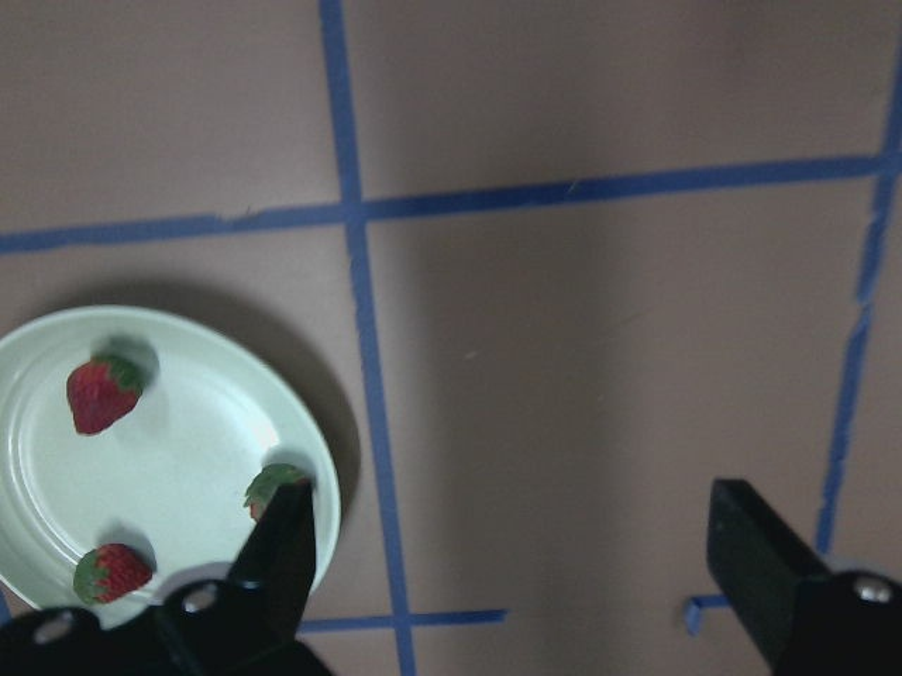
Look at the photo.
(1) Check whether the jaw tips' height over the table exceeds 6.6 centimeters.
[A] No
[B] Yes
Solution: B
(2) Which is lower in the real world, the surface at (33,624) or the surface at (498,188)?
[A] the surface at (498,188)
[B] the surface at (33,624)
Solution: A
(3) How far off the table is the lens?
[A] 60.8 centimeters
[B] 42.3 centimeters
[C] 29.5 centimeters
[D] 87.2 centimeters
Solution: C
